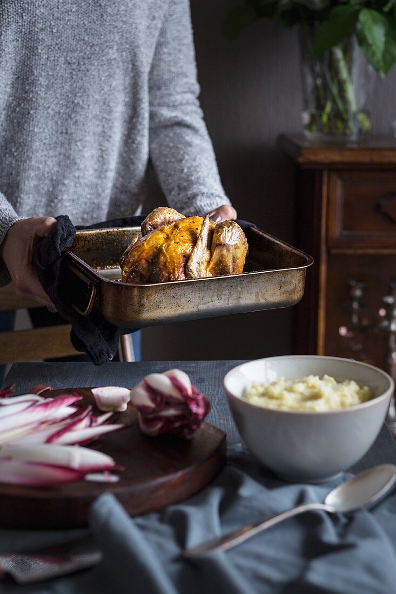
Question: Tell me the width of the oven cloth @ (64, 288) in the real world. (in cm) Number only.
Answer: 28.6

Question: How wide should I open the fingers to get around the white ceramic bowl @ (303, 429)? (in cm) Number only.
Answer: 16.8

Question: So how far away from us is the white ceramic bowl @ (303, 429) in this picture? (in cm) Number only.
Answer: 109.0

